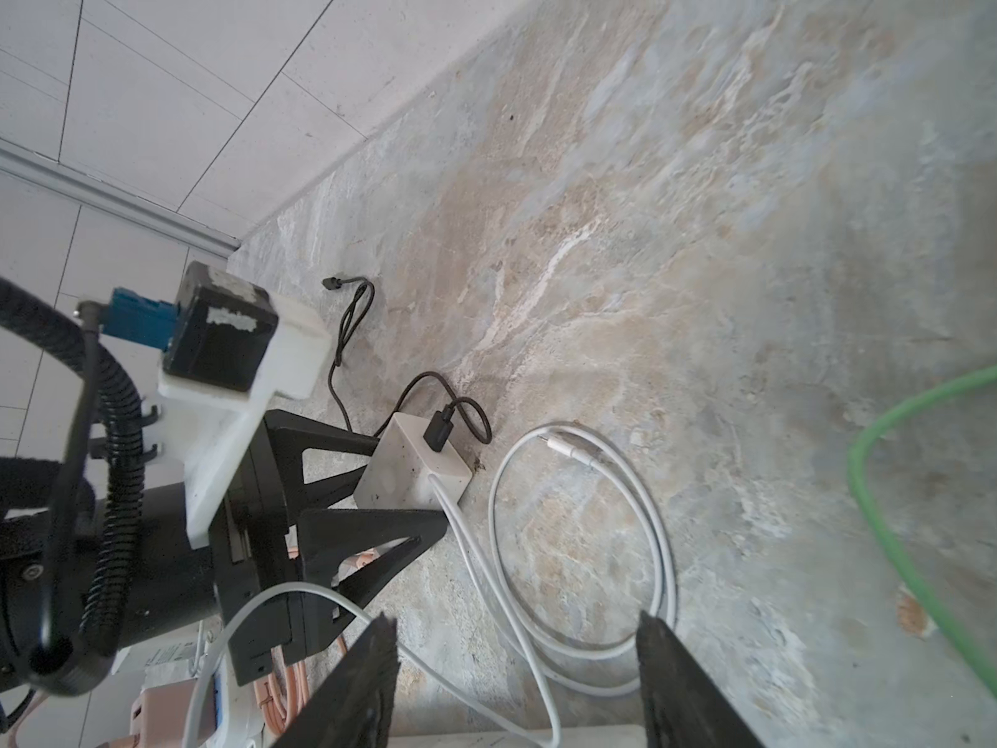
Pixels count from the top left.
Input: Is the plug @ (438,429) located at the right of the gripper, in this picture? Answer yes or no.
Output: No.
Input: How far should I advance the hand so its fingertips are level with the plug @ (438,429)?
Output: 14 centimeters ahead.
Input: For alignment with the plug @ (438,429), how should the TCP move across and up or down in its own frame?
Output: It's 4 centimeters left and 3 centimeters down in the gripper's frame.
